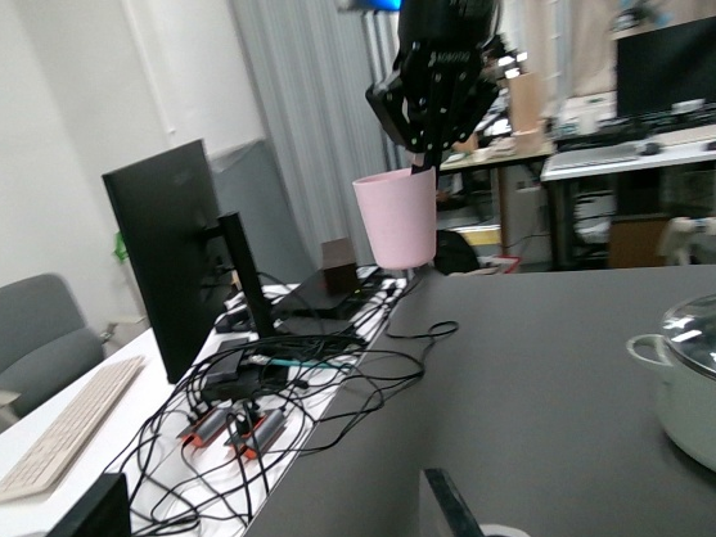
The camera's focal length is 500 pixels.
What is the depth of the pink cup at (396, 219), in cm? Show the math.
True size ≈ 7.2 cm
Opposite edges: (363, 219), (435, 219)
Size in the image = 435 - 363 = 72 px
Depth = focal length * true size / size in the image = 500 * 7.2 / 72 = 50.0 cm
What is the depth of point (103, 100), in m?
2.212
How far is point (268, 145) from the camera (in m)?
2.559
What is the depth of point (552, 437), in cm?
66.5
